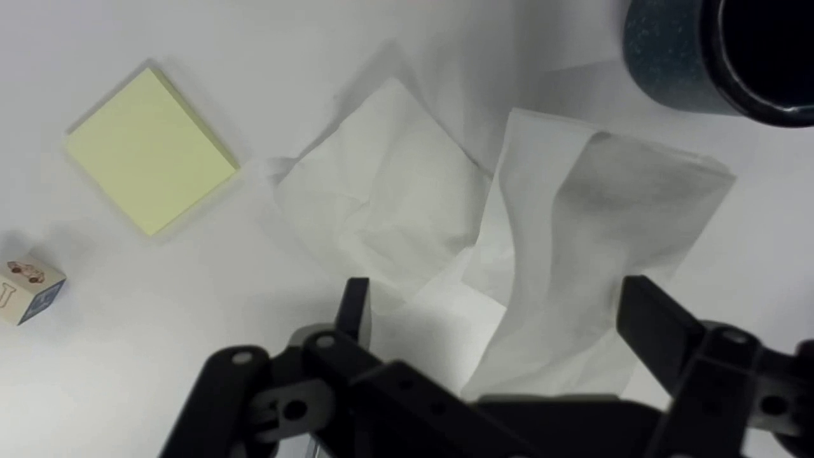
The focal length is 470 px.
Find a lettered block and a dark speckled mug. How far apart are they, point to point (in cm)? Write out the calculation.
Lettered block: at (28, 289), depth ≈ 30.6 cm
Dark speckled mug: at (675, 70), depth ≈ 23.4 cm
Difference across the image ≈ 40.0 cm
Depth difference = 30.6 - 23.4 = 7.2 cm
Total distance = √(difference across the image² + depth difference²) = √(40.0² + 7.2²) = 40.6 cm
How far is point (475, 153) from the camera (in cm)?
30.9
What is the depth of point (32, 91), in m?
0.296
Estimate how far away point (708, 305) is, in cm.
34.5
